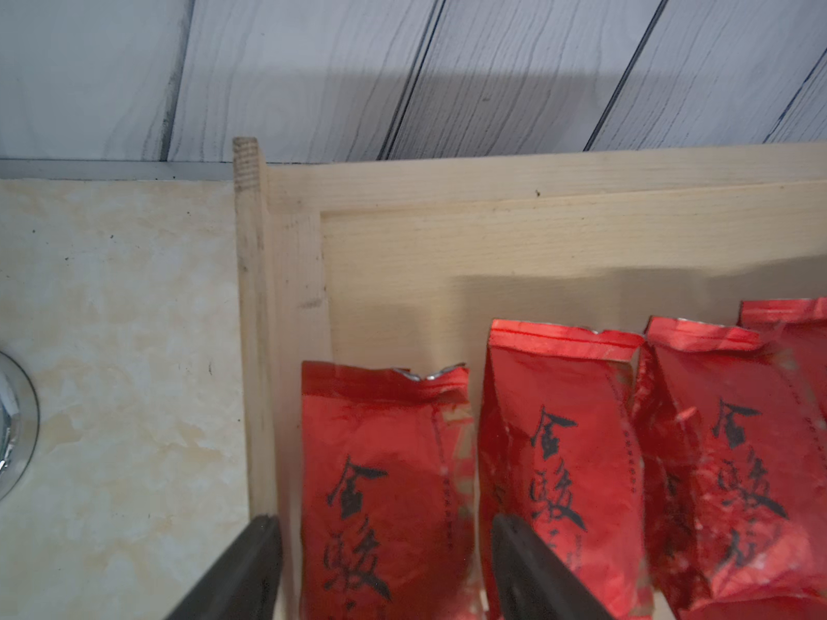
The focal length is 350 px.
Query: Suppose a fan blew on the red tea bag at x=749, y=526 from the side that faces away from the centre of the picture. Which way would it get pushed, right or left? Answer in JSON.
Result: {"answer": "left"}
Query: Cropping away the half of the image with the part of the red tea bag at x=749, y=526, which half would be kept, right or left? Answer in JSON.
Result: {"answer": "left"}
